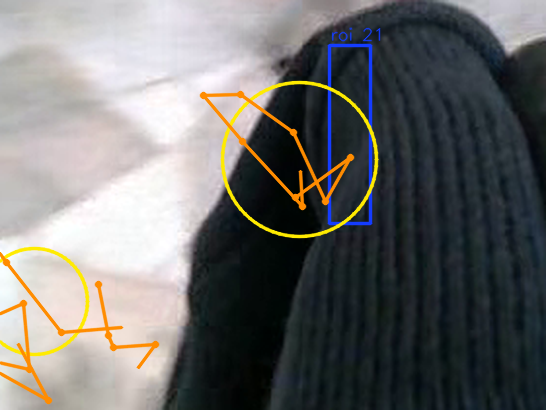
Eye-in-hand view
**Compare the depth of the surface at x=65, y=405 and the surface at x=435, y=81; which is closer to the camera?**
the surface at x=435, y=81

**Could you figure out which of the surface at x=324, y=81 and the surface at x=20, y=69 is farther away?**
the surface at x=20, y=69

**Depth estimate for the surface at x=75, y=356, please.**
80.9 cm

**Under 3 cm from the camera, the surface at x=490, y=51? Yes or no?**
no

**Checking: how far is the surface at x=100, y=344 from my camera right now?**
81.0 cm

